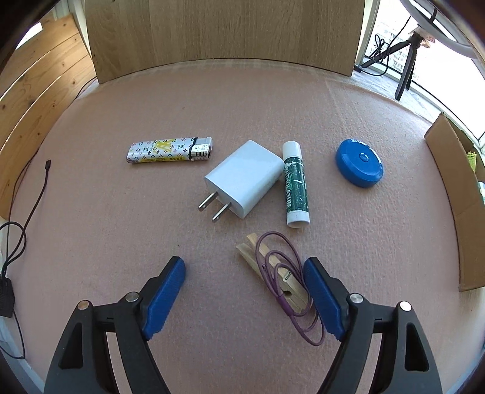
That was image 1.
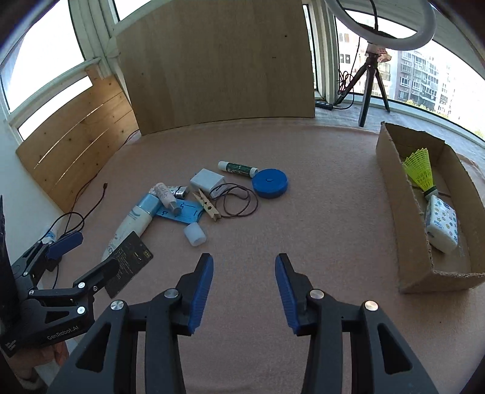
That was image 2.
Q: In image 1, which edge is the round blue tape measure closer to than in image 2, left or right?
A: right
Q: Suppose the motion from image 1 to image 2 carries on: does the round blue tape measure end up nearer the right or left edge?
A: left
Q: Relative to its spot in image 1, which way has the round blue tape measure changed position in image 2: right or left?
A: left
